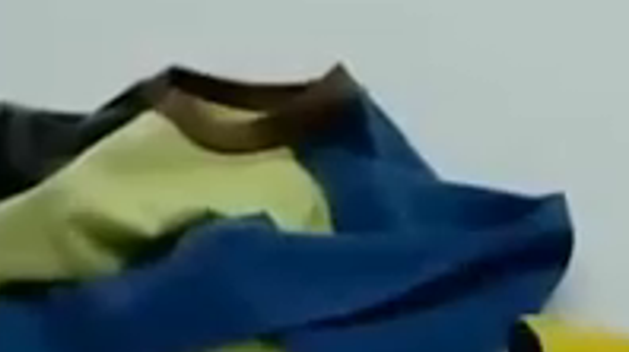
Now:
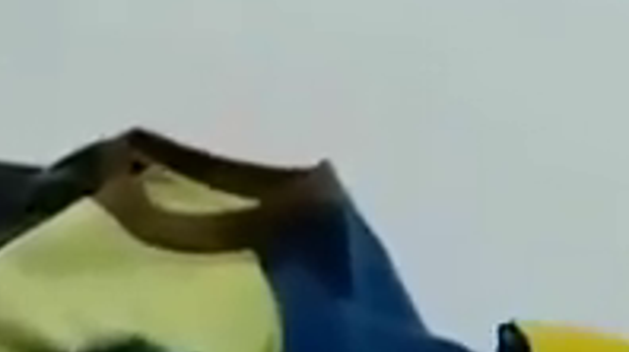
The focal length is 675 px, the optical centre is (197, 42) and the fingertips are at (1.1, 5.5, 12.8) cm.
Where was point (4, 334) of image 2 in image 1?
[90, 224]
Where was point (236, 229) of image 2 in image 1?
[273, 130]
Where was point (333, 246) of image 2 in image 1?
[356, 126]
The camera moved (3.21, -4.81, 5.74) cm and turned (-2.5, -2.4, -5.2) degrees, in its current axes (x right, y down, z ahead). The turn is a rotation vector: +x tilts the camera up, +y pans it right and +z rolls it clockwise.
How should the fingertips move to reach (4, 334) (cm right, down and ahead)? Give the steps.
Match in image 1: (90, 224)
Lens distortion: too large to triangulate
Estimated depth ≈ 23.7 cm
Right of the camera ≈ -7.5 cm
Down from the camera ≈ 11.4 cm
Offset = (right, down, depth) - fingertips = (-7.5, 11.4, 23.7) - (1.1, 5.5, 12.8) = (-8.6, 5.9, 10.9) cm
Would closing now pinch that exact spot? no
